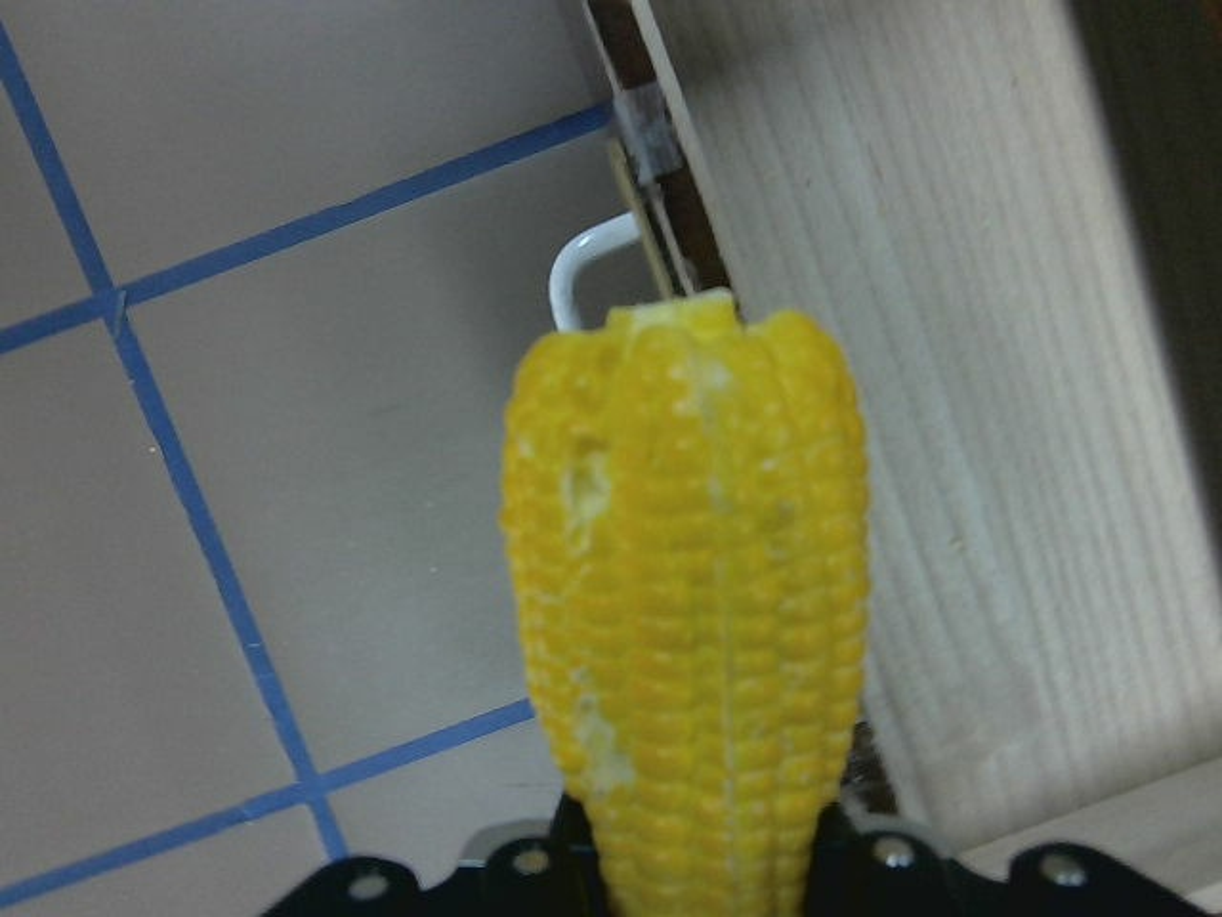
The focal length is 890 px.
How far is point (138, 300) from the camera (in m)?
0.39
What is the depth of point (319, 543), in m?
0.41
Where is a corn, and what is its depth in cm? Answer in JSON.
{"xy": [684, 482], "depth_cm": 10.5}
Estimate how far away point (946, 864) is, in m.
0.11
